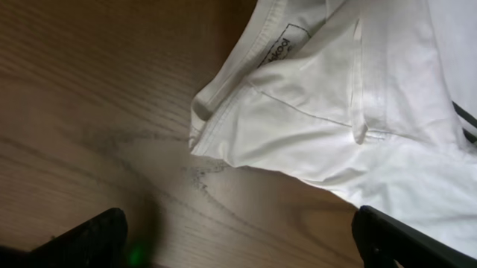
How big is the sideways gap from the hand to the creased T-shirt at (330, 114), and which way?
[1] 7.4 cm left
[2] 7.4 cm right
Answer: [2] 7.4 cm right
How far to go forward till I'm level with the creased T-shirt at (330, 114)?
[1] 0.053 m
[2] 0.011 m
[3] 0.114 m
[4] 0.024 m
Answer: [3] 0.114 m
